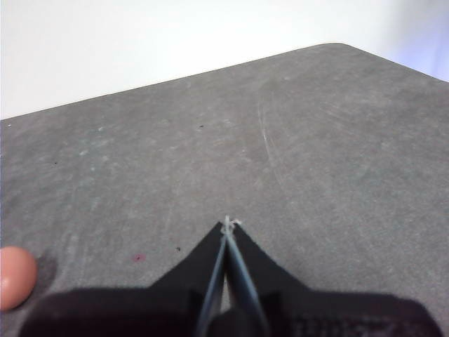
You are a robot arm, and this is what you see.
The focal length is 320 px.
remaining end effector advance to the egg	11.4 cm
the egg horizontal side vs hand	left
the egg vertical offset from gripper line, tool frame	down: 9.8 cm
